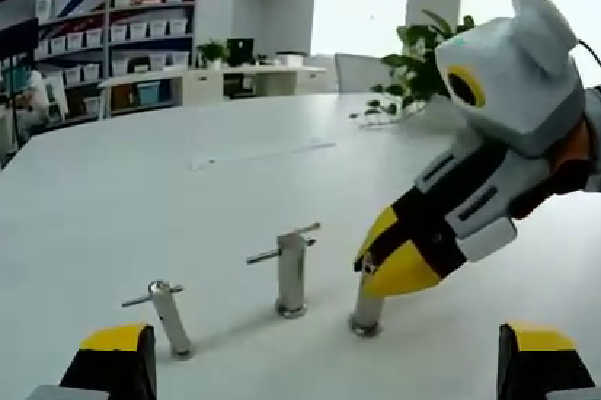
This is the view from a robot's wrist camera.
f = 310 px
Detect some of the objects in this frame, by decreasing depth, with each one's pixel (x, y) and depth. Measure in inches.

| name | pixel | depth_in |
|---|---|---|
| white storage bin | [179, 60] | 167.4 |
| white storage bin | [176, 26] | 159.4 |
| white storage bin | [157, 28] | 152.4 |
| white storage bin | [117, 32] | 138.4 |
| green potted plant | [213, 51] | 115.7 |
| white desk | [191, 86] | 98.5 |
| gray mesh chair | [355, 73] | 56.4 |
| green potted plant | [416, 80] | 30.7 |

